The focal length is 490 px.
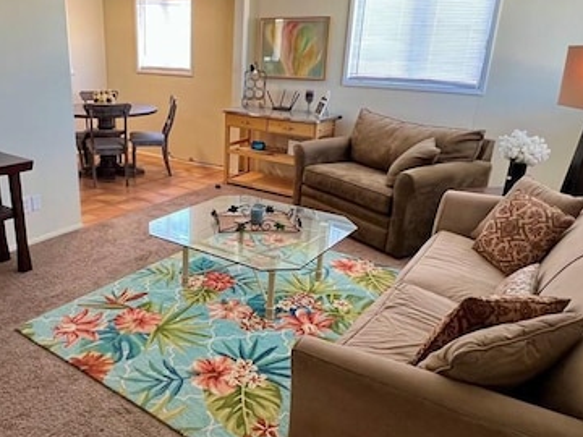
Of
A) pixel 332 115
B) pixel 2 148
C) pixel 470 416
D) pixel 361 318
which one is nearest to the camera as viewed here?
pixel 470 416

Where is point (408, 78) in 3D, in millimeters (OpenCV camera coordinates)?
(1037, -1292, 4726)

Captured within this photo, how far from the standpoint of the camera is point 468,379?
129cm

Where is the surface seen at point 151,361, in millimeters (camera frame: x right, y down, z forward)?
(-659, 667, 2193)

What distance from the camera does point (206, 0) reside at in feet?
17.7

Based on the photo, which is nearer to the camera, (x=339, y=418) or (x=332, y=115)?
(x=339, y=418)

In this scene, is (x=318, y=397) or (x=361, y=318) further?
(x=361, y=318)

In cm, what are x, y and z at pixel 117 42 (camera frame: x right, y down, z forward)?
(-228, -230, 607)

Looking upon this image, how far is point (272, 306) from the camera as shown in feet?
8.68

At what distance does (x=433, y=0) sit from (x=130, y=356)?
3.91 meters

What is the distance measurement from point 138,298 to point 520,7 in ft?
12.1

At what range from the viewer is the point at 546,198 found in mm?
2634

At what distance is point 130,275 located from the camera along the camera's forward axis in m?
3.00

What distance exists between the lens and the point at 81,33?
5.87 metres

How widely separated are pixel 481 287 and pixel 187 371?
1.36 meters

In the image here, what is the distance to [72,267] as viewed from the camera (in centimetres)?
305

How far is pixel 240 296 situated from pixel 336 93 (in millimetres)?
2858

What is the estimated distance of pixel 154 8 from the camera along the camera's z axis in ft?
18.8

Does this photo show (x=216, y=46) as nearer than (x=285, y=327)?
No

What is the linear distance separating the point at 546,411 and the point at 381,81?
13.1 feet

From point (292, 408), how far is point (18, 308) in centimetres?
185

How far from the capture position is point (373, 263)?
136 inches

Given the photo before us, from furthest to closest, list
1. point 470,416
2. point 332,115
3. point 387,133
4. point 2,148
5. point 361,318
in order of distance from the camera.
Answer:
1. point 332,115
2. point 387,133
3. point 2,148
4. point 361,318
5. point 470,416
